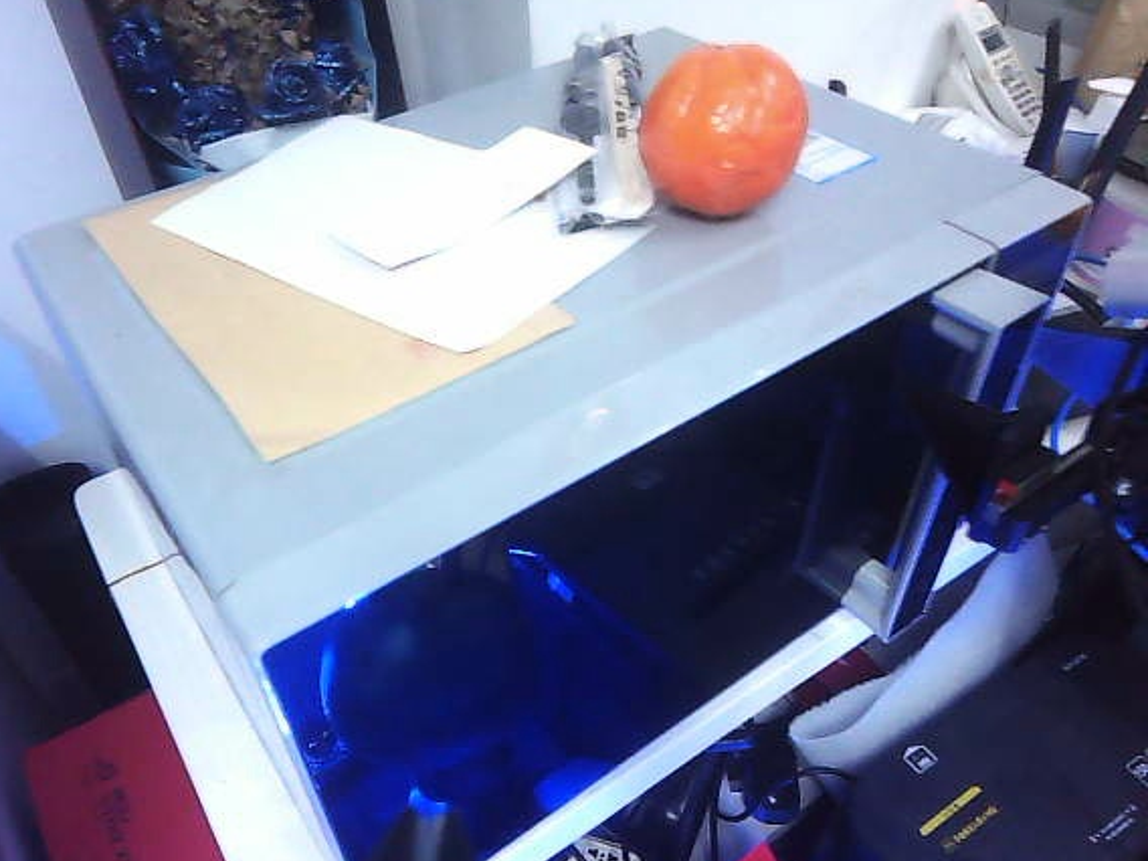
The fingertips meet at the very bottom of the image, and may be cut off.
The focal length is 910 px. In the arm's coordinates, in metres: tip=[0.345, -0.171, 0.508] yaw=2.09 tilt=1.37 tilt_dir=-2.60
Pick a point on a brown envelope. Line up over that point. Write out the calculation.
Brown envelope: at (269, 344)
Where the gripper would land: below the image
Error right in the image ≈ -0.112 m
Error up in the image ≈ 0.280 m
Image right, in the arm's axes = (cos(yaw), sin(yaw)) = (cos(2.09), sin(2.09)) = (-0.496, 0.868)
Image up, in the arm's axes = (-sin(yaw), cos(yaw)) = (-0.868, -0.496)
Move = error right × image right + error up × image up = -0.112 × (-0.496, 0.868) + 0.280 × (-0.868, -0.496) = (-0.187, -0.236) m
Goal = tip + move = (0.345, -0.171) + (-0.187, -0.236) = (0.158, -0.407) m
Distance to move = √((-0.187)² + (-0.236)²) = 0.301 m
Already lined up (within 0.02 m)? 0.301 ≥ 0.02, so no
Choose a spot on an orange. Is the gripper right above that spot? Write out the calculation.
Orange: at (724, 126)
Where the gripper would land: below the image
Error right in the image ≈ 0.089 m
Error up in the image ≈ 0.353 m
Image right, in the arm's axes = (cos(yaw), sin(yaw)) = (cos(2.09), sin(2.09)) = (-0.496, 0.868)
Image up, in the arm's axes = (-sin(yaw), cos(yaw)) = (-0.868, -0.496)
Move = error right × image right + error up × image up = 0.089 × (-0.496, 0.868) + 0.353 × (-0.868, -0.496) = (-0.351, -0.098) m
Goal = tip + move = (0.345, -0.171) + (-0.351, -0.098) = (-0.006, -0.269) m
Distance to move = √((-0.351)² + (-0.098)²) = 0.364 m
Lined up (within 0.02 m)? 0.364 ≥ 0.02, so no
